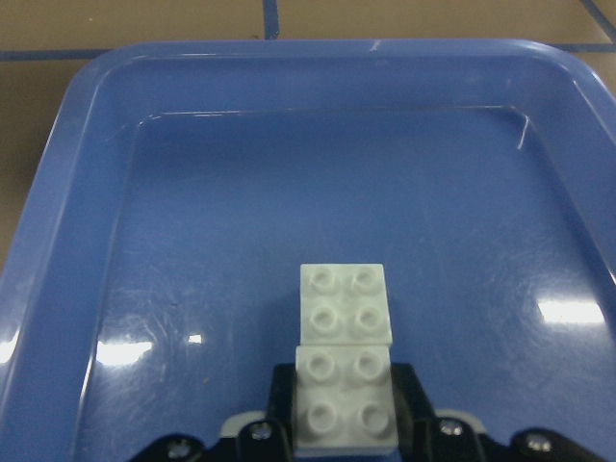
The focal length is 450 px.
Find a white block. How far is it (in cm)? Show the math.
Position in the image: (343, 297)
Endpoints: (300, 304), (387, 304)
Span in the image = 387 - 300 = 87 px
True span ≈ 3.1 cm
Distance = focal length · true span / span in the image = 450 · 3.1 / 87 = 16.0 cm
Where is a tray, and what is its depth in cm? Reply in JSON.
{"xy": [206, 167], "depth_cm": 22.4}
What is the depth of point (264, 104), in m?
0.246
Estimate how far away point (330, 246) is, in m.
0.200
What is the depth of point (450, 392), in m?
0.165
